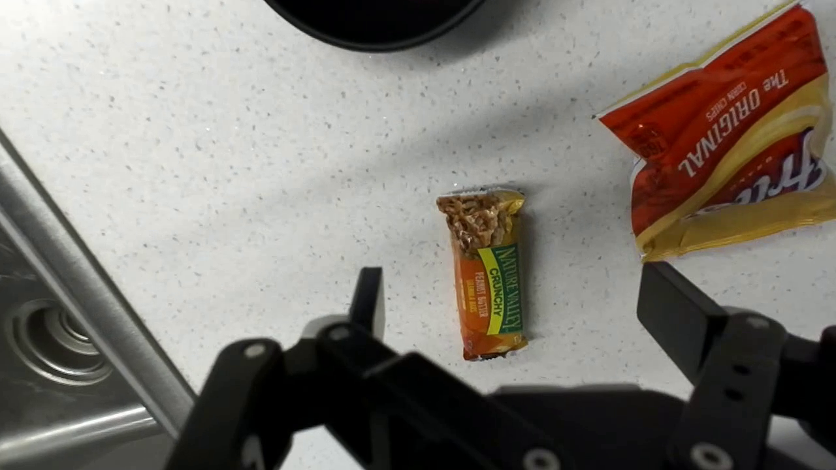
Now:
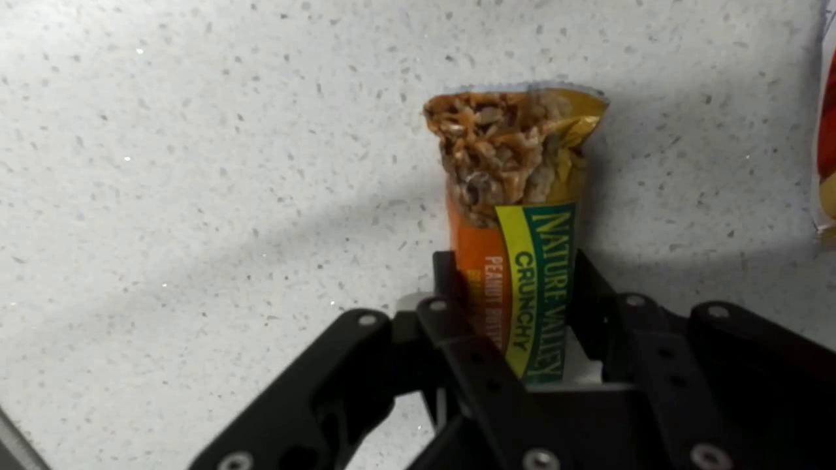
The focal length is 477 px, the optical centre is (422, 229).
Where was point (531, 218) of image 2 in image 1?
[495, 252]
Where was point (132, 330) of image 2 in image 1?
[263, 313]
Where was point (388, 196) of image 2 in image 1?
[418, 239]
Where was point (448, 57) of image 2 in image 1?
[453, 172]
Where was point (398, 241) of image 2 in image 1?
[423, 262]
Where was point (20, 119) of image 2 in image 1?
[211, 198]
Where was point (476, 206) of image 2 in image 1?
[468, 249]
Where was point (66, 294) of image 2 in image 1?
[225, 293]
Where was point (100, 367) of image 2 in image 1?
[240, 334]
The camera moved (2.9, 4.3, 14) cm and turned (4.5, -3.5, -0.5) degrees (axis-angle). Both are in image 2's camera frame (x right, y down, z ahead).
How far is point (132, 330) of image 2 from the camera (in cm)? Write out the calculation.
Match in image 1: (263, 313)
Lens distortion: small
Corrected for the turn = (263, 313) rotated by (-4.5, 3.5, 0.5) degrees = (292, 349)
Shift in x = 292 - 132 = 160 px
Pixels from centre = 292 - 422 = -130 px
Depth = (focal length * move right - pixels from centre * move ahead) / shift = (477 * 2.9 - (-130) * 14) / 160 = (1383.3 - (-1820)) / 160 = 3203.3 / 160 = 20.0 cm
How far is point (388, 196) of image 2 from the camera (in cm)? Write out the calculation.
Match in image 1: (418, 239)
Lens distortion: small
Corrected for the turn = (418, 239) rotated by (-4.5, 3.5, 0.5) degrees = (447, 277)
Shift in y = 277 - 196 = 81 px
Pixels from centre = 277 - 229 = 48 px
Depth = (focal length * move down - pixels from centre * move ahead) / shift = (477 * 4.3 - 48 * 14) / 81 = (2051.1 - 672) / 81 = 1379.1 / 81 = 17.0 cm
